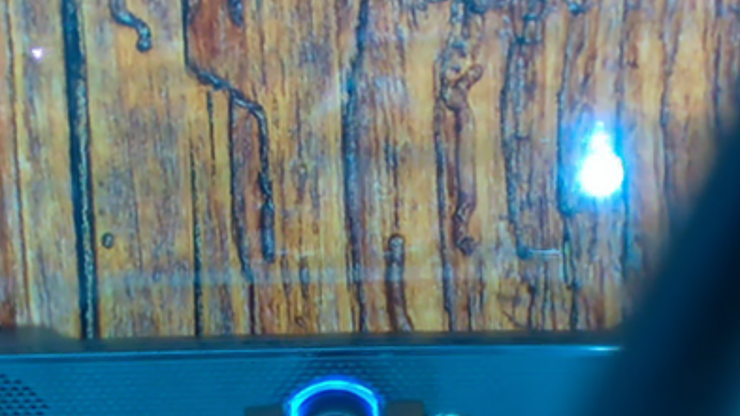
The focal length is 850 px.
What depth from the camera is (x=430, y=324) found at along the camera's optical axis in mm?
337

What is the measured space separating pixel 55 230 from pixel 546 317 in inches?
7.67

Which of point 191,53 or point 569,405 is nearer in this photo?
point 569,405

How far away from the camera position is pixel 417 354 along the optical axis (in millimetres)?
262

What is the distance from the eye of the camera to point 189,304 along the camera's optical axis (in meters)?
0.334

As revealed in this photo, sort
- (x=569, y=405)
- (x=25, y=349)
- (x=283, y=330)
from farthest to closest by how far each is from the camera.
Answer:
(x=283, y=330)
(x=25, y=349)
(x=569, y=405)

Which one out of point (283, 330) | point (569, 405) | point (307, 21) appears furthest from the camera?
point (283, 330)

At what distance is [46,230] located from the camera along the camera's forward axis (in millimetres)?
327

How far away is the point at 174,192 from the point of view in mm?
326

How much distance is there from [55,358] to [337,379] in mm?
95

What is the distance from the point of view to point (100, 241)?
32.9 cm

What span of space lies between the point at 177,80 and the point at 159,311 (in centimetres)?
9.1

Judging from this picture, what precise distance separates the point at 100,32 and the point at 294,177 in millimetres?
90

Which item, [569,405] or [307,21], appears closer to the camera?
[569,405]

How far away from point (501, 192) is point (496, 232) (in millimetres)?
16

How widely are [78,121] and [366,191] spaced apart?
11.3cm

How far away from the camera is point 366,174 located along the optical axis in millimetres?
326

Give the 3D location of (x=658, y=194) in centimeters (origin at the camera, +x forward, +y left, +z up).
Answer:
(32.9, -11.0, 0.5)

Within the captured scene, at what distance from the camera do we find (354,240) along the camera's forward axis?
33.0cm

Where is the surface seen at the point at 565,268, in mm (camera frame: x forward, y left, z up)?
(333, -76, -23)

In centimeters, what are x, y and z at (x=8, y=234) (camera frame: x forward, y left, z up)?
(32.7, 14.1, -1.0)

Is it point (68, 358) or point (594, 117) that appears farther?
point (594, 117)

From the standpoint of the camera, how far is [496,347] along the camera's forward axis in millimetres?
261
